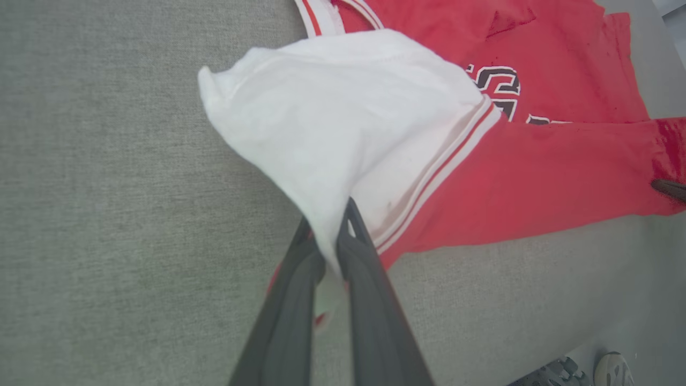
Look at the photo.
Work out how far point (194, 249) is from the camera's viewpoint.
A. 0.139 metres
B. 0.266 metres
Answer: A
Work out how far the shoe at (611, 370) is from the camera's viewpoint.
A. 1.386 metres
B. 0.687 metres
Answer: B
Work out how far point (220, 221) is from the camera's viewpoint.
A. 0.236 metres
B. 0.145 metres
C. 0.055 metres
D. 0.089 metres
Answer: B
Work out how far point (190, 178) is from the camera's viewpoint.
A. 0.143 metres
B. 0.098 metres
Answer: A
